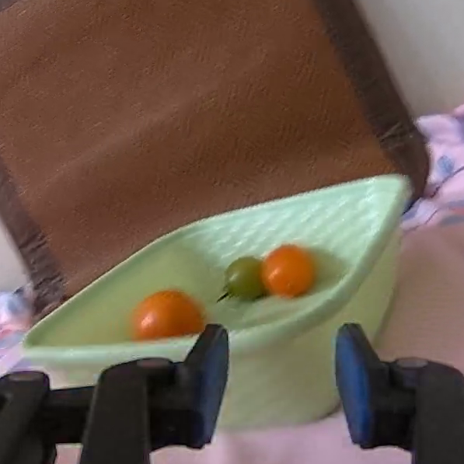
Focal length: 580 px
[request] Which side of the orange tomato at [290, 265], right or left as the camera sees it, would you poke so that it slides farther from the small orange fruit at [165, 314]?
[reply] left
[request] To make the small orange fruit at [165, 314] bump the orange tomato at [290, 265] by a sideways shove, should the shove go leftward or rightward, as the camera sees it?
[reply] rightward
